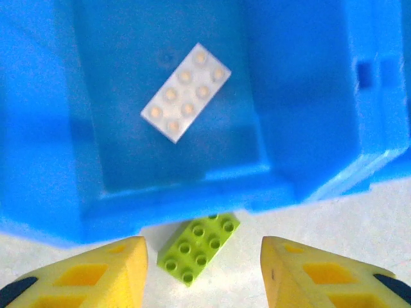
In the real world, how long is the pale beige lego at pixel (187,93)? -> 0.064 m
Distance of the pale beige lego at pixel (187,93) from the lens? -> 0.175 m
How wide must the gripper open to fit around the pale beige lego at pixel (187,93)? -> 0.031 m
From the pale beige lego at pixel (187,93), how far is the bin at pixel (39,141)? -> 0.097 m
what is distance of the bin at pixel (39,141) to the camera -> 0.111 m
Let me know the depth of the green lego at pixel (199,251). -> 0.187 m
